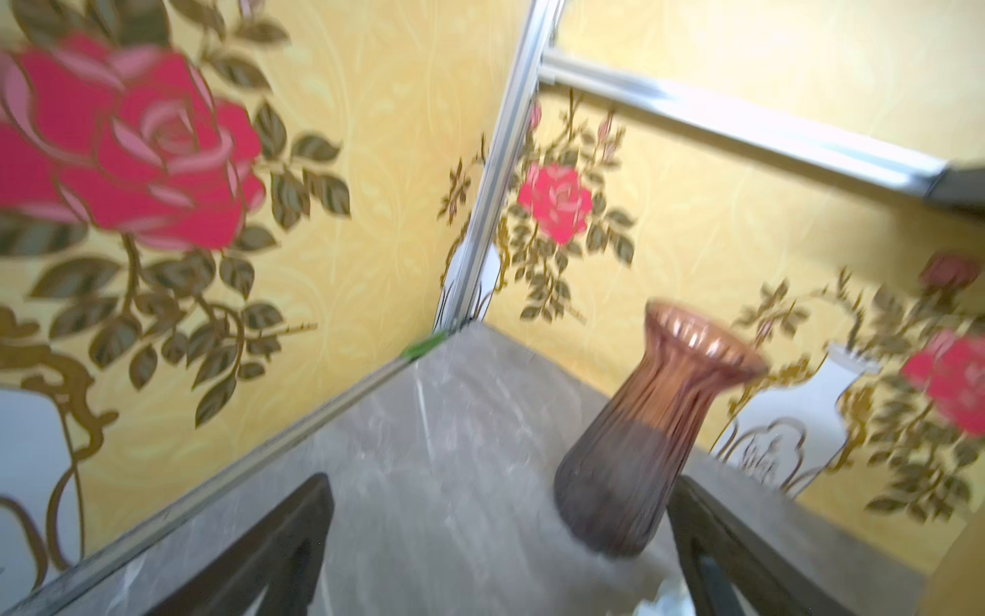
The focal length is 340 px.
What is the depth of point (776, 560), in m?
0.068
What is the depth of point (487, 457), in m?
0.382
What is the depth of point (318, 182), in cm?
29.0
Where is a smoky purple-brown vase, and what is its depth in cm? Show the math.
Location: (621, 467)
Edge pixels: (572, 532), (716, 324)
Apparent size = sqrt((716 - 572)^2 + (532 - 324)^2) = 253 px
Actual size: about 22.7 cm
Distance = focal length * actual size / apparent size = 340 * 22.7 / 253 = 30.5 cm
